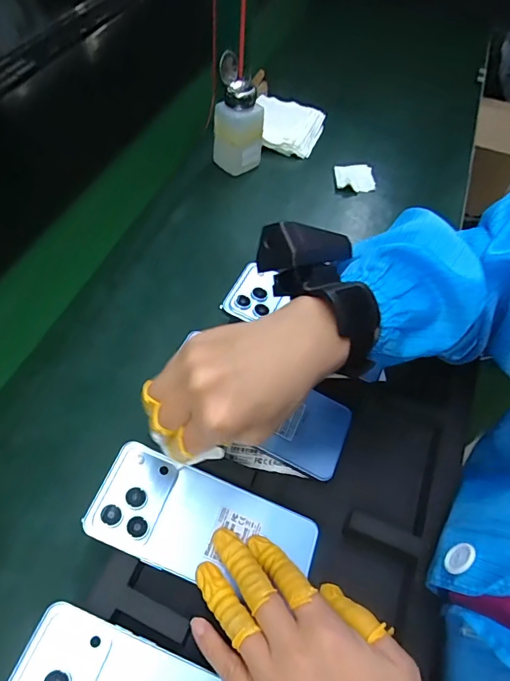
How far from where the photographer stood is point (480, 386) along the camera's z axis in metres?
0.378

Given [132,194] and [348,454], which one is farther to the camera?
[132,194]

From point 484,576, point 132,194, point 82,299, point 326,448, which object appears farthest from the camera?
point 132,194

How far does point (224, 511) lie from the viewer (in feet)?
1.029

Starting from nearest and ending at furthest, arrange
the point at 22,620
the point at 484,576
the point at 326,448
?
the point at 484,576
the point at 22,620
the point at 326,448

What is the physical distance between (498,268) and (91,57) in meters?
1.458

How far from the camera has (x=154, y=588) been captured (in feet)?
0.903

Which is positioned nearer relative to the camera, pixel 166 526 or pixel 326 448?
pixel 166 526

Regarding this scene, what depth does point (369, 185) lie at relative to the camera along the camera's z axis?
0.636m

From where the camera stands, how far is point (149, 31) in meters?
1.507

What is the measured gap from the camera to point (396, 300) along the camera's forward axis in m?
0.300

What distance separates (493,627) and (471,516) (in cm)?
7.3

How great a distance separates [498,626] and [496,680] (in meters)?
0.026

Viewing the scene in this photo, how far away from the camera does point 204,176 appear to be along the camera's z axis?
2.151 ft

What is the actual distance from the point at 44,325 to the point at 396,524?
1.497 feet

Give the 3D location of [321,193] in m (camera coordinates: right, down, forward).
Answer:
(0.079, -0.190, 0.633)

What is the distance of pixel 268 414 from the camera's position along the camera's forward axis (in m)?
0.258

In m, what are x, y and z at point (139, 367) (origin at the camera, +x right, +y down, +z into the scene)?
(-0.124, 0.033, 0.437)

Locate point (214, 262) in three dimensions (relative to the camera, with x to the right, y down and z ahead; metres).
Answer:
(-0.057, -0.088, 0.542)

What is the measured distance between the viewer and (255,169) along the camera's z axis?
2.138 ft

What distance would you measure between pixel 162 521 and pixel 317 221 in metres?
0.431

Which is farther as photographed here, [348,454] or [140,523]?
[348,454]

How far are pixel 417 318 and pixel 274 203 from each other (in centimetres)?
35.6
